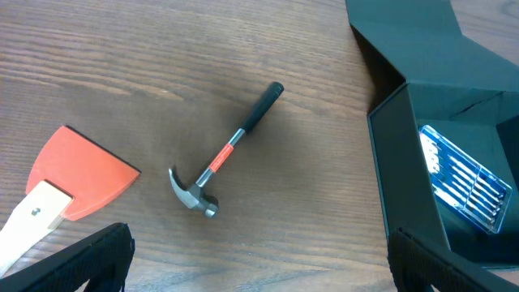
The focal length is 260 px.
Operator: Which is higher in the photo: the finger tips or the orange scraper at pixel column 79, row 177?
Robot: the orange scraper at pixel column 79, row 177
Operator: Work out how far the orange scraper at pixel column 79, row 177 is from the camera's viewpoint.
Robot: around 257 mm
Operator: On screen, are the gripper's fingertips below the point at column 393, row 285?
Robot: no
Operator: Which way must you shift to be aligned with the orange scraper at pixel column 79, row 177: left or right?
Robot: left
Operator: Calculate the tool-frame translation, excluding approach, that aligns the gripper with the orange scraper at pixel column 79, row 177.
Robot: 179 mm to the left; 68 mm down
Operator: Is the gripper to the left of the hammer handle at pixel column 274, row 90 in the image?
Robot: yes
